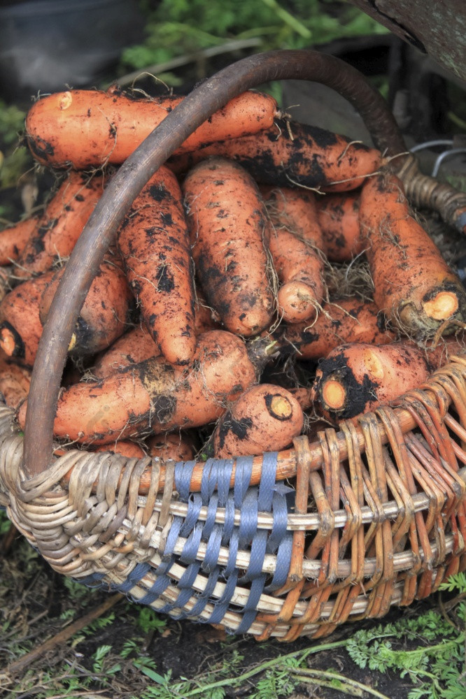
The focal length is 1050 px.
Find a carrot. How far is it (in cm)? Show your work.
Location: (126, 124)
Opposite edges: (26, 133), (276, 114)
Size in pixels = √((276 - 26)² + (133 - 114)²) = 251 px
Physical size ≈ 17.5 cm
Distance = focal length · physical size / size in pixels = 1050 · 17.5 / 251 = 73.2 cm
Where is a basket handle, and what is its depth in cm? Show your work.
Location: (136, 182)
Opposite edges: (24, 451), (314, 53)
Size in pixels = √((314 - 24)² + (451 - 53)²) = 492 px
Physical size ≈ 29.1 cm
Distance = focal length · physical size / size in pixels = 1050 · 29.1 / 492 = 62.1 cm
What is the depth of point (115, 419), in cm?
67.8
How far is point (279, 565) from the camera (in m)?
0.613
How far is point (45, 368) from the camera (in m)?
0.600
